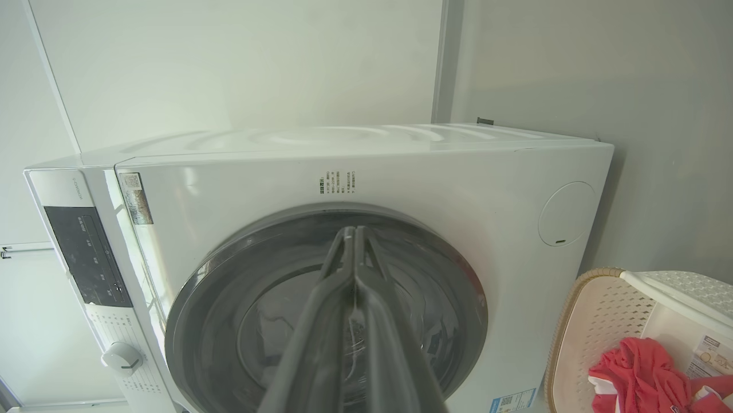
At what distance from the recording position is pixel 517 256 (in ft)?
1.55

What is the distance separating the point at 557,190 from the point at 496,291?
0.19 m

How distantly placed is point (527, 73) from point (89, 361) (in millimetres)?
1807

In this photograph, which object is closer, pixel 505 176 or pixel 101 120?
pixel 505 176

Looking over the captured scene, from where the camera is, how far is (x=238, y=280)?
397 millimetres

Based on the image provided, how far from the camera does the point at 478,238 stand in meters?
0.45

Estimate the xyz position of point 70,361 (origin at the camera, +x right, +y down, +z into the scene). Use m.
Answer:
(-1.196, 0.537, 1.088)

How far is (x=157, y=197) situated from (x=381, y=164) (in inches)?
11.30

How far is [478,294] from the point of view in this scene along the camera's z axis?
1.471 feet

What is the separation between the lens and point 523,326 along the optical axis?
0.54 metres

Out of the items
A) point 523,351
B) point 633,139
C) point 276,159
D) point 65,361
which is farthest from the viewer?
point 65,361

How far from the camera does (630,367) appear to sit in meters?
0.38

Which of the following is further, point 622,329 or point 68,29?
point 68,29

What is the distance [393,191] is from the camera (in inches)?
15.57

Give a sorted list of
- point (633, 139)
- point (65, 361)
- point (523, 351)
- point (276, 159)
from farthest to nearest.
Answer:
1. point (65, 361)
2. point (523, 351)
3. point (633, 139)
4. point (276, 159)

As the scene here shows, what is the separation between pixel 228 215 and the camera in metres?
0.38

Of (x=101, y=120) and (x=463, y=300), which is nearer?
(x=463, y=300)

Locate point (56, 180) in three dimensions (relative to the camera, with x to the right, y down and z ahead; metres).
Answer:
(-0.395, -0.061, 0.346)

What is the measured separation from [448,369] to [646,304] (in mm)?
313

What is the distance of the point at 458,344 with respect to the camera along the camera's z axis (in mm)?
484

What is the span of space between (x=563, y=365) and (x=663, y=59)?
0.47m

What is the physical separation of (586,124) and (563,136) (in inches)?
1.80

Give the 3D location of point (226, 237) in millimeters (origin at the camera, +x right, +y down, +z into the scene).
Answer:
(-190, 11, 385)
